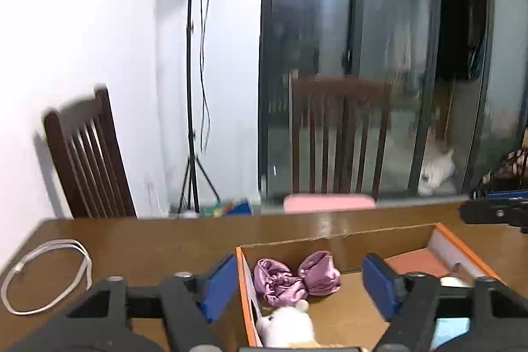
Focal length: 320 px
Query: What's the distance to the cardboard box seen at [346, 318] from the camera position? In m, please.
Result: 0.406 m.
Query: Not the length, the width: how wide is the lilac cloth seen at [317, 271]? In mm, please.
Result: 46 mm.
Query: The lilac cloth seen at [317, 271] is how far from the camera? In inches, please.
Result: 16.6 in.
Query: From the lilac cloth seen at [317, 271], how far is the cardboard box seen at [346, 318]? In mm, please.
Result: 77 mm.
